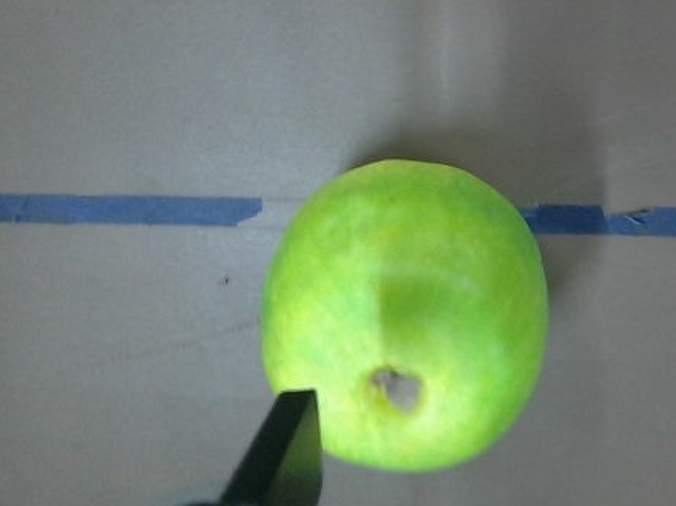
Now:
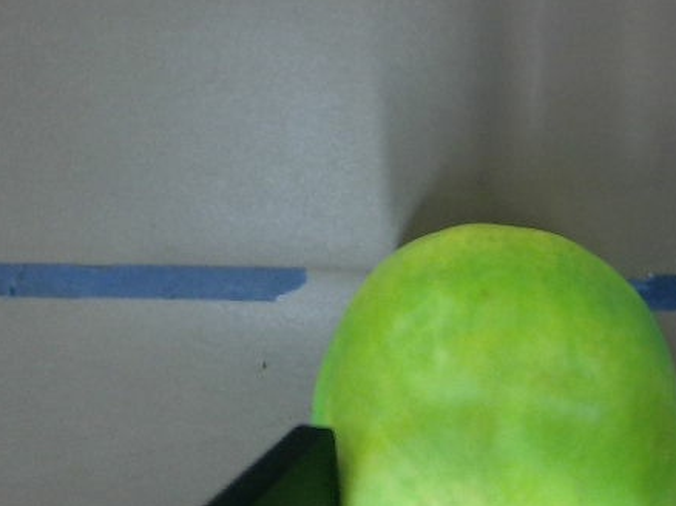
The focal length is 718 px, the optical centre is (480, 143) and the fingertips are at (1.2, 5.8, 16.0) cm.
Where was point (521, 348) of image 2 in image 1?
[415, 236]
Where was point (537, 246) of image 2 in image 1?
[439, 172]
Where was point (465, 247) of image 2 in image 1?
[382, 172]
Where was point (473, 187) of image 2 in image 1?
[397, 133]
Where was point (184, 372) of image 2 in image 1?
[160, 286]
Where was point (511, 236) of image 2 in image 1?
[420, 166]
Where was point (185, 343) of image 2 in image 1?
[162, 261]
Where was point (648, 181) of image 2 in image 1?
[534, 129]
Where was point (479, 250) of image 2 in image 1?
[392, 173]
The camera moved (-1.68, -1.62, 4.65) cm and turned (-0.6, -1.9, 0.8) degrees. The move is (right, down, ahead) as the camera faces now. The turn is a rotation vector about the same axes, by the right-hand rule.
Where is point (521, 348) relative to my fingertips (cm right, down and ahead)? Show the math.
In image 1: (415, 236)
Lens distortion: small
Corrected for the turn = (415, 236) rotated by (0.6, 1.9, -0.8) degrees = (440, 229)
Parallax in y = 229 − 348 = -119 px
Pixels from centre = 229 − 143 = 86 px
Depth = (focal length × move down − pixels from centre × move ahead) ÷ parallax = (718 × (-1.62) − 86 × 4.65) ÷ (-119) = (-1163.16 − 399.9) ÷ (-119) = -1563.06 ÷ (-119) = 13.1 cm
Right of the camera = (x − centre x) × depth ÷ focal length = (521 − 480) × 13.1 ÷ 718 = 0.7 cm
Down from the camera = (y − centre y) × depth ÷ focal length = (348 − 143) × 13.1 ÷ 718 = 3.7 cm
Offset = (right, down, depth) − fingertips = (0.7, 3.7, 13.1) − (1.2, 5.8, 16.0) = (-0.5, -2.1, -2.9) cm
Is that point where the fingertips would close? no
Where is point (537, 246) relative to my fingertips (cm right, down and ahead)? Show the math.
In image 1: (439, 172)
Lens distortion: small
Corrected for the turn = (439, 172) rotated by (0.6, 1.9, -0.8) degrees = (463, 165)
Parallax in y = 165 − 246 = -81 px
Pixels from centre = 165 − 143 = 22 px
Depth = (focal length × move down − pixels from centre × move ahead) ÷ parallax = (718 × (-1.62) − 22 × 4.65) ÷ (-81) = (-1163.16 − 102.3) ÷ (-81) = -1265.46 ÷ (-81) = 15.6 cm
Right of the camera = (x − centre x) × depth ÷ focal length = (537 − 480) × 15.6 ÷ 718 = 1.2 cm
Down from the camera = (y − centre y) × depth ÷ focal length = (246 − 143) × 15.6 ÷ 718 = 2.2 cm
Offset = (right, down, depth) − fingertips = (1.2, 2.2, 15.6) − (1.2, 5.8, 16.0) = (0.0, -3.6, -0.4) cm
Is that point where the fingertips would close? no
